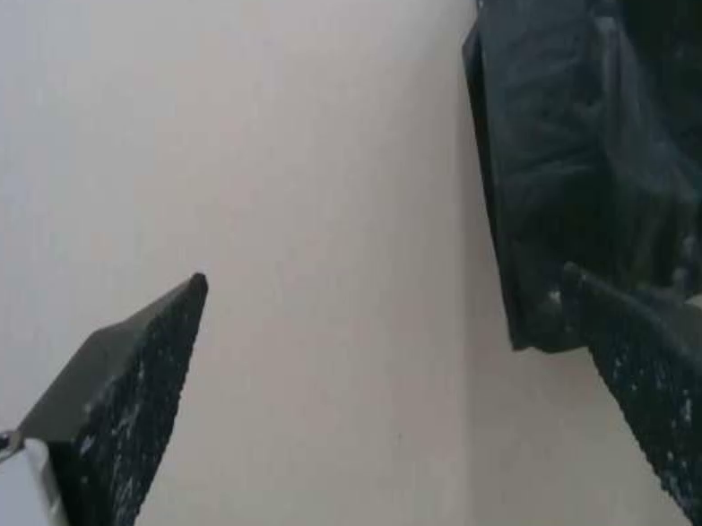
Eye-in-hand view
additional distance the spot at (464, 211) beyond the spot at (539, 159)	9.3 cm
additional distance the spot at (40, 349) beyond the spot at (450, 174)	8.7 cm
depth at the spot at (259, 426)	54.1 cm
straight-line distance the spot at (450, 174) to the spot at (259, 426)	32.2 cm
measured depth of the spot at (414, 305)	50.8 cm
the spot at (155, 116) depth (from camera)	52.5 cm
